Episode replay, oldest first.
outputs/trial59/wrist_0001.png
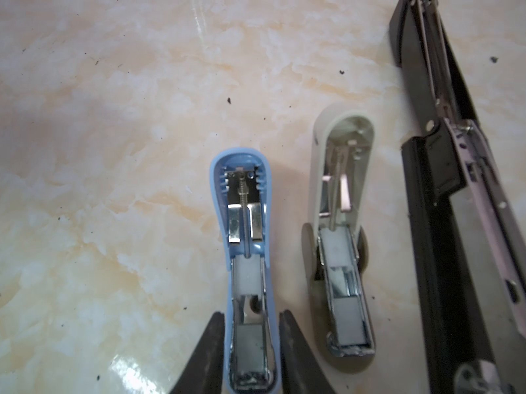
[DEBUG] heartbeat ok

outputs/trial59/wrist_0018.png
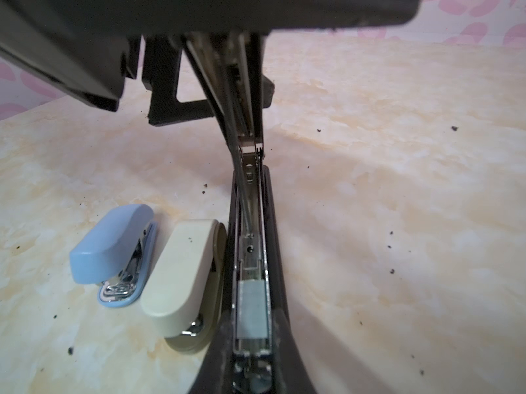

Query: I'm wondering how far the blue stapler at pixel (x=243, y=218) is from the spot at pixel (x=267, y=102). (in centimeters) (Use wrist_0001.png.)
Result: 11.2 centimetres.
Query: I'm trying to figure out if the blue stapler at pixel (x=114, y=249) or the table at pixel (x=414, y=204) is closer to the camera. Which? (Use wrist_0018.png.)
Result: The blue stapler.
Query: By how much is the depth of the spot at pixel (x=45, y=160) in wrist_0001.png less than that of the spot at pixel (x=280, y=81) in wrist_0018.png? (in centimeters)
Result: 17.6 centimetres.
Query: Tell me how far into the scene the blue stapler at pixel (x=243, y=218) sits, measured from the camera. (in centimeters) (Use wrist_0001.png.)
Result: 10.8 centimetres.
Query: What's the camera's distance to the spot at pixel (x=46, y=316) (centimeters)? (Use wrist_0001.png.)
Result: 11.9 centimetres.
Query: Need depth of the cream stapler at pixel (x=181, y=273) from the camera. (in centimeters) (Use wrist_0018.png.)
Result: 10.0 centimetres.
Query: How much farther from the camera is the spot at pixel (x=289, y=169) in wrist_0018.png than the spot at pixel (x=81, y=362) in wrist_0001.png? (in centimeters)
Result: 9.1 centimetres.
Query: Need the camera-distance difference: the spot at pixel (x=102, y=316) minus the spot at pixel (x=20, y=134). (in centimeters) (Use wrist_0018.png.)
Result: -17.0 centimetres.
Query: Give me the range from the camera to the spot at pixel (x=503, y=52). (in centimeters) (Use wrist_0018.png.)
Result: 33.4 centimetres.
